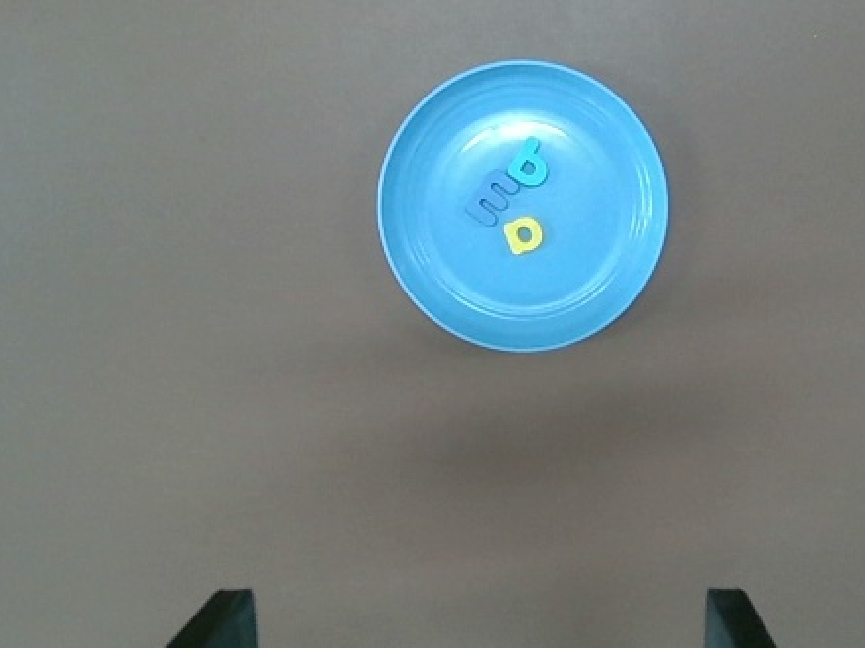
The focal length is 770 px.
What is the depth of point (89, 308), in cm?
56.3
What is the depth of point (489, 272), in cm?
54.6
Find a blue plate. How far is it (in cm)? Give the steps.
Location: (523, 180)
Endpoints: (523, 62), (523, 351)
Size in the image = 351 - 62 = 289 px
Actual size ≈ 19.7 cm
Distance = focal length * actual size / size in the image = 770 * 19.7 / 289 = 52.5 cm
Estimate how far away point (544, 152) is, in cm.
52.8
